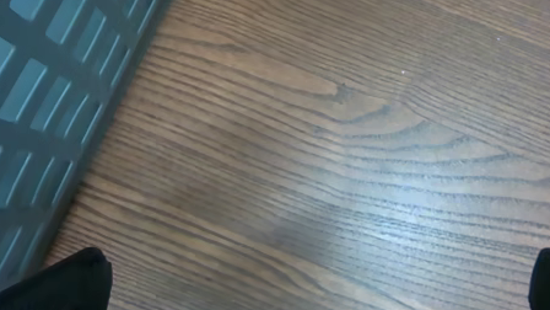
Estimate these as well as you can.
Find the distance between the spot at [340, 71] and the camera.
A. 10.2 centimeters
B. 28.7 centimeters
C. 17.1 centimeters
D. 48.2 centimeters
B
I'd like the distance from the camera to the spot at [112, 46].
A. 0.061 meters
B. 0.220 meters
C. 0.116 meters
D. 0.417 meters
B
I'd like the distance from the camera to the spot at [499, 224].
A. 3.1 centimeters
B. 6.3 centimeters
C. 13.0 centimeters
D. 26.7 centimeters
D
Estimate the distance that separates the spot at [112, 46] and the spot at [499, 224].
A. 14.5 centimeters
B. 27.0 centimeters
B
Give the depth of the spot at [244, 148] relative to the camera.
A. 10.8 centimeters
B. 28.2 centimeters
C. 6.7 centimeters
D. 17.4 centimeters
B
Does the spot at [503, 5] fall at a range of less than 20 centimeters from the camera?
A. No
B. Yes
A
